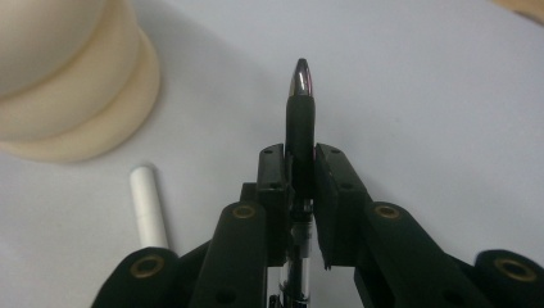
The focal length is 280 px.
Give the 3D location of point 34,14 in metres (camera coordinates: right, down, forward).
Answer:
(-0.076, -0.044, 0.088)

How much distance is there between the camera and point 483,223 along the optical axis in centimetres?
16.0

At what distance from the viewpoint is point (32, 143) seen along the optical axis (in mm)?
136

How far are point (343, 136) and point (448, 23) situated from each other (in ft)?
0.415

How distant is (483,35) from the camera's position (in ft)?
0.668

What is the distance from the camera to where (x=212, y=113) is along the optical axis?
17.7 centimetres

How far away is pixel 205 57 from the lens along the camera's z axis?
0.623 ft

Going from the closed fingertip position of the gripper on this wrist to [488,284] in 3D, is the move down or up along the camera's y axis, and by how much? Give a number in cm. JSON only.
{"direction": "down", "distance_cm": 1.9}

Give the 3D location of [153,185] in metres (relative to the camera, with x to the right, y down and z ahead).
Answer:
(-0.068, 0.018, 0.160)

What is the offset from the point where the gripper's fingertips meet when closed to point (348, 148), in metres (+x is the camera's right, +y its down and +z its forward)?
(0.038, -0.010, 0.060)

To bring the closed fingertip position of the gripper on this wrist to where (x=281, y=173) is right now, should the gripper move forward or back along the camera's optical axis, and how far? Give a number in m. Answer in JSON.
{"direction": "back", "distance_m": 0.029}

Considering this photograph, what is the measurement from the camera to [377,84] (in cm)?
18.7

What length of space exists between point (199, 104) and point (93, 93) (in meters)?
0.064

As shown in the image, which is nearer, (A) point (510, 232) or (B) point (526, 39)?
(A) point (510, 232)

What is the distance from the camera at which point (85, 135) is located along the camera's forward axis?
143 mm

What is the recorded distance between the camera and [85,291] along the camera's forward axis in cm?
14.3

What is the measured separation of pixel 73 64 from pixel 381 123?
6.49 inches

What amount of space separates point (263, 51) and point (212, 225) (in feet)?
0.392

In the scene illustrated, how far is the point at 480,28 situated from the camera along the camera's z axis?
0.674 feet

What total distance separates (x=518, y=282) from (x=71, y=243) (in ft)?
0.605

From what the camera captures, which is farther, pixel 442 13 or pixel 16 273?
pixel 442 13

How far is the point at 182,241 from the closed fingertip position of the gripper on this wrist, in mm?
81

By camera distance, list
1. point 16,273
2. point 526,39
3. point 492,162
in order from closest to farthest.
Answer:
point 16,273 < point 492,162 < point 526,39

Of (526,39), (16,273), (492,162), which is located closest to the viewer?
(16,273)

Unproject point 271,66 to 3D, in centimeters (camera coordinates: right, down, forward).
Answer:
(0.0, -5.9, 18.9)

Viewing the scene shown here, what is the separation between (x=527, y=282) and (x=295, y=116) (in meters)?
0.066
